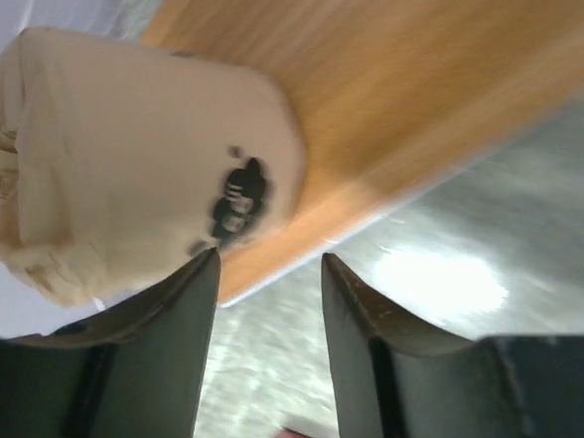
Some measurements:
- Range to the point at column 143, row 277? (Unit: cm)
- approximately 15.3 cm
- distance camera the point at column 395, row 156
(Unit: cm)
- approximately 18.3 cm
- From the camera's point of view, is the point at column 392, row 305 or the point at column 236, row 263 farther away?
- the point at column 236, row 263
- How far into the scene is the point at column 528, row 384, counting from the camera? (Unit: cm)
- approximately 3.2 cm
